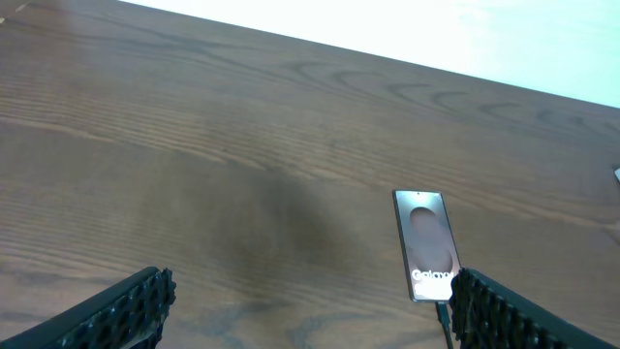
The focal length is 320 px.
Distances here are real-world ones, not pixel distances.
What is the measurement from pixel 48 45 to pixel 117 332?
0.67 m

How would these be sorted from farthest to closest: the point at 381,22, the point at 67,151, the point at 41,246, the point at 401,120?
the point at 381,22, the point at 401,120, the point at 67,151, the point at 41,246

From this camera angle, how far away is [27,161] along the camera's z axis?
0.41 metres

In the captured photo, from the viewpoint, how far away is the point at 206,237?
0.40 meters

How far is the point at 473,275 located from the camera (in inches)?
3.61

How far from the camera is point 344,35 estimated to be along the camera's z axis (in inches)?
25.74

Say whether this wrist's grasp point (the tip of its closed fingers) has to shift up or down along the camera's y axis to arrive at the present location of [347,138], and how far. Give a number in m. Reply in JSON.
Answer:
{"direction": "up", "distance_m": 0.095}

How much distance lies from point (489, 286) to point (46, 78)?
65.8 centimetres

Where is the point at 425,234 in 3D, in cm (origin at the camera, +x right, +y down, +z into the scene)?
(16.3, 8.5, 45.2)

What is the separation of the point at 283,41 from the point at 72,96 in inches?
15.36

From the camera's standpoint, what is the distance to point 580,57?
634 millimetres

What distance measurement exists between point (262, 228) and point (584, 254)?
1.611ft

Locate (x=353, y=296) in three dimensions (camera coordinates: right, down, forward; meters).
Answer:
(0.050, 0.149, 0.386)

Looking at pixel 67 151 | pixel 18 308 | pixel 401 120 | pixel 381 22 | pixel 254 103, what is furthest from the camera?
pixel 381 22

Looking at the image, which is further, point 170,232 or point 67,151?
point 67,151

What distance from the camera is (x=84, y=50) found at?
1.802 feet

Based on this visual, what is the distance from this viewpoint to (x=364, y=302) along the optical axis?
1.260 ft

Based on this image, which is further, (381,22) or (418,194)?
(381,22)

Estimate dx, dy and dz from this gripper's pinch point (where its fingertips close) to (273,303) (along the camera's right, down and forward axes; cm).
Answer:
(-4.4, 11.7, 27.1)

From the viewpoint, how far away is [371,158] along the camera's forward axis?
51.5 centimetres

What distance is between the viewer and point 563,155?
598 mm

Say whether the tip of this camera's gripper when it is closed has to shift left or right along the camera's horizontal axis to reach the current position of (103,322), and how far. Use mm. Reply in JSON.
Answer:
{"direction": "left", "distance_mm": 46}

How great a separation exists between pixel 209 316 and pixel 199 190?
0.542 ft

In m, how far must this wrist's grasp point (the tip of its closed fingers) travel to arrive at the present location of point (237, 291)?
0.30

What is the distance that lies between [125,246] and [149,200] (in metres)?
0.07

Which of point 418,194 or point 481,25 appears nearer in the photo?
point 418,194

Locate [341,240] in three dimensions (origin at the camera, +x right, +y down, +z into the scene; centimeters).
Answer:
(3.9, 8.9, 42.5)
